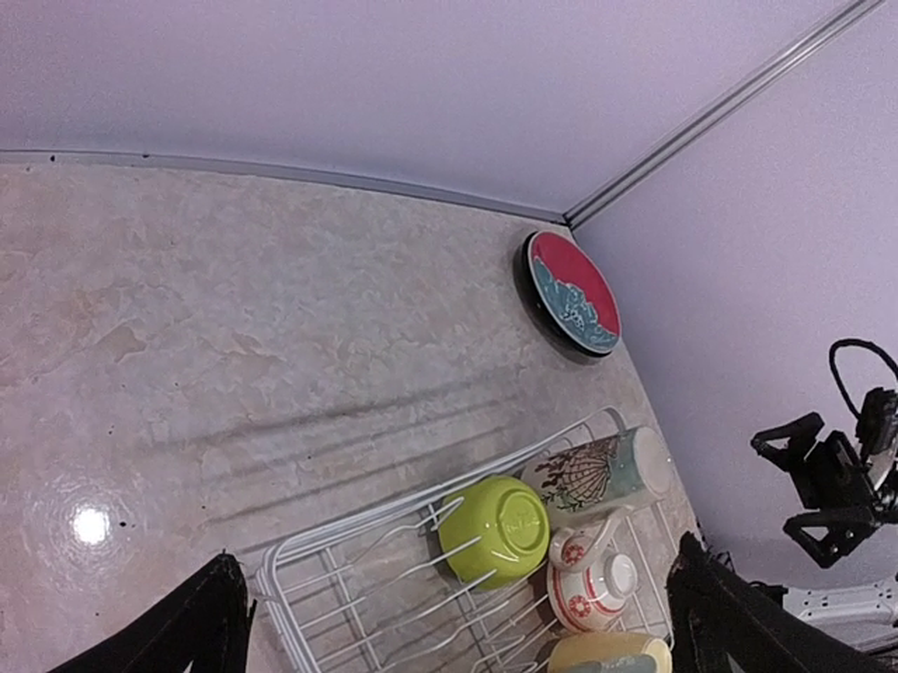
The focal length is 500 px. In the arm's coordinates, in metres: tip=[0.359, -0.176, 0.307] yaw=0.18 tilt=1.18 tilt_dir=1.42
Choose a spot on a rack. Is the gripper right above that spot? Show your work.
Rack: pixel (362, 596)
Spot straight below the gripper: (203, 603)
Offset right in the image ≈ 0.128 m
Offset up in the image ≈ 0.023 m
Image right, in the arm's axes = (cos(yaw), sin(yaw)) = (cos(0.18), sin(0.18)) = (0.984, 0.179)
Image up, in the arm's axes = (-sin(yaw), cos(yaw)) = (-0.179, 0.984)
Move = offset right × image right + offset up × image up = 0.128 × (0.984, 0.179) + 0.023 × (-0.179, 0.984) = (0.122, 0.046) m
Goal = tip + move = (0.359, -0.176) + (0.122, 0.046) = (0.481, -0.130) m
Distance to move = √(0.122² + 0.046²) = 0.130 m
Lined up (within 0.02 m)? 0.130 ≥ 0.02, so no
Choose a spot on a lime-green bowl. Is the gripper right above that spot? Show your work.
Lime-green bowl: pixel (500, 511)
Spot straight below the gripper: (203, 603)
Offset right in the image ≈ 0.221 m
Offset up in the image ≈ 0.097 m
Image right, in the arm's axes = (cos(yaw), sin(yaw)) = (cos(0.18), sin(0.18)) = (0.984, 0.179)
Image up, in the arm's axes = (-sin(yaw), cos(yaw)) = (-0.179, 0.984)
Move = offset right × image right + offset up × image up = 0.221 × (0.984, 0.179) + 0.097 × (-0.179, 0.984) = (0.200, 0.135) m
Goal = tip + move = (0.359, -0.176) + (0.200, 0.135) = (0.559, -0.041) m
Distance to move = √(0.200² + 0.135²) = 0.241 m
Lined up (within 0.02 m)? 0.241 ≥ 0.02, so no
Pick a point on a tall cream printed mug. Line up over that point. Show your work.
Tall cream printed mug: pixel (591, 484)
Spot straight below the gripper: (203, 603)
Offset right in the image ≈ 0.305 m
Offset up in the image ≈ 0.123 m
Image right, in the arm's axes = (cos(yaw), sin(yaw)) = (cos(0.18), sin(0.18)) = (0.984, 0.179)
Image up, in the arm's axes = (-sin(yaw), cos(yaw)) = (-0.179, 0.984)
Move = offset right × image right + offset up × image up = 0.305 × (0.984, 0.179) + 0.123 × (-0.179, 0.984) = (0.278, 0.176) m
Goal = tip + move = (0.359, -0.176) + (0.278, 0.176) = (0.637, 0.000) m
Distance to move = √(0.278² + 0.176²) = 0.329 m
Lined up before moving (within 0.02 m)? 0.329 ≥ 0.02, so no
